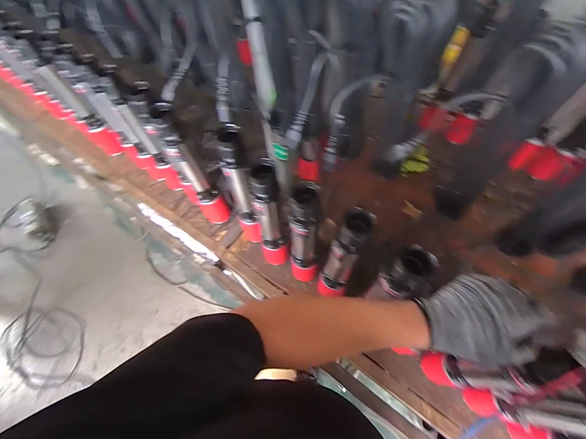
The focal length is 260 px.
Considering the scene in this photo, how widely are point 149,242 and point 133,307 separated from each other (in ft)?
1.322

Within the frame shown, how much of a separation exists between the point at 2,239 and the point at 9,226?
3.62 inches

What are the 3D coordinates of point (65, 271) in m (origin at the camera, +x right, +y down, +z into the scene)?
(-1.418, 0.324, 1.636)

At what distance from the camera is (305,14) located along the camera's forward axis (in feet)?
1.260

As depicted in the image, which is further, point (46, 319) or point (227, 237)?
point (46, 319)

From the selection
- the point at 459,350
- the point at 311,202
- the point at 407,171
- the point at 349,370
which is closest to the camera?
the point at 459,350

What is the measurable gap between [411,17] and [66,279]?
2089 millimetres

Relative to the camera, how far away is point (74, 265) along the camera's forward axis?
64.98 inches

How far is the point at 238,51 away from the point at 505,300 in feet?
2.188

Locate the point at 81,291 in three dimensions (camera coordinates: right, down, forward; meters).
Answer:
(-1.289, 0.438, 1.601)

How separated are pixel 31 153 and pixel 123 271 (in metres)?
1.165

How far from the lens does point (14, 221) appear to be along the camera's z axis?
1.720 metres

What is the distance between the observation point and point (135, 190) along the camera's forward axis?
3.261ft

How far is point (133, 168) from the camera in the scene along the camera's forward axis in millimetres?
1094

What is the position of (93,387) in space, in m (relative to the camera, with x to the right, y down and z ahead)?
(-0.171, 0.144, 0.226)

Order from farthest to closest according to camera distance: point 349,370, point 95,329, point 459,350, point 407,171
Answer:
point 95,329 > point 349,370 > point 407,171 > point 459,350

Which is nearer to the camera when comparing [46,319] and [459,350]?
[459,350]

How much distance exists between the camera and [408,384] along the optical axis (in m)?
0.678

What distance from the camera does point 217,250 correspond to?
2.883 feet

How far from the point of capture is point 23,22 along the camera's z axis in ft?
2.536

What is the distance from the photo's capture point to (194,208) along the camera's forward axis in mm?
939

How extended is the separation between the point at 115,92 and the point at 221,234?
1.587ft

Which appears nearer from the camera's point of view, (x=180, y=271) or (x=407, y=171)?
(x=407, y=171)
